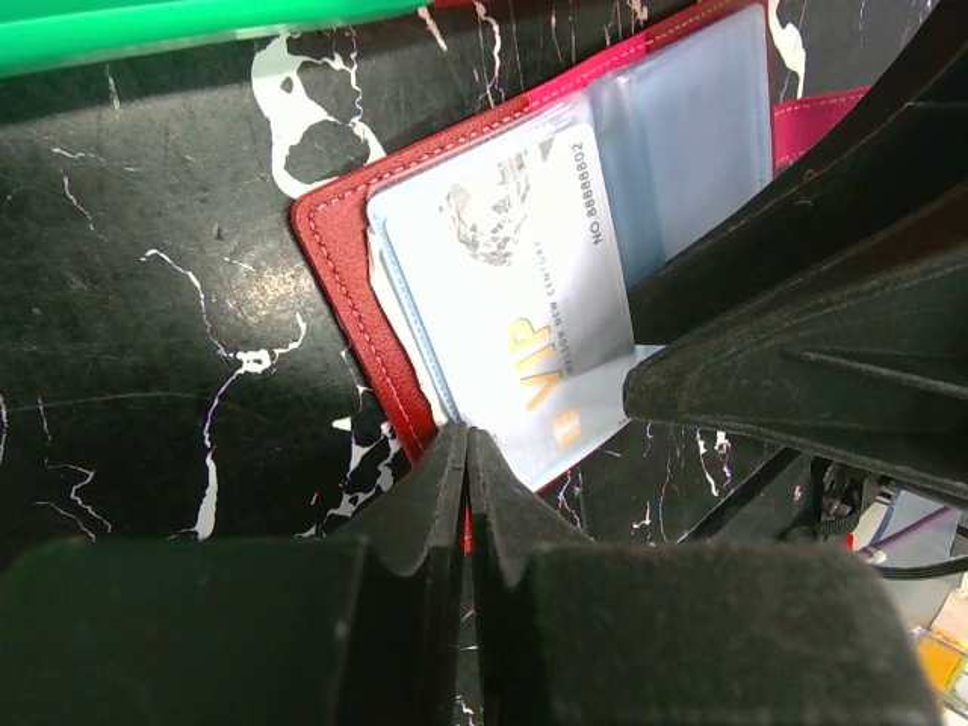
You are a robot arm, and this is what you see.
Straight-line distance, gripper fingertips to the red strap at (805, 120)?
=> Distance is 17.3 cm.
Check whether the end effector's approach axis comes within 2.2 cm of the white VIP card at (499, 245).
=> no
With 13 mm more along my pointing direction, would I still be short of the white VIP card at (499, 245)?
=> yes
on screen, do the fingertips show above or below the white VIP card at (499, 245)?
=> The fingertips appear below the white VIP card at (499, 245) in the picture.
